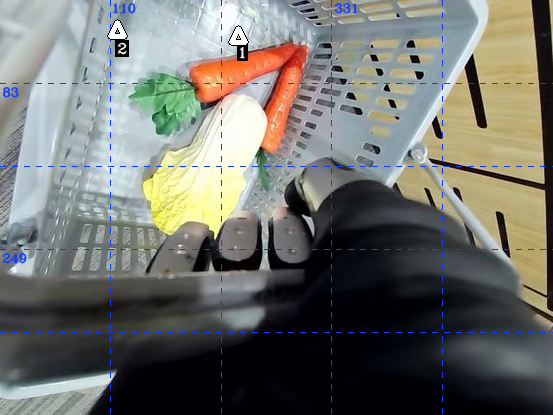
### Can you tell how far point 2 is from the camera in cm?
24.8 centimeters

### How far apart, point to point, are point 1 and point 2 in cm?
12.0 centimeters

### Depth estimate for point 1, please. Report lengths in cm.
29.4 centimeters

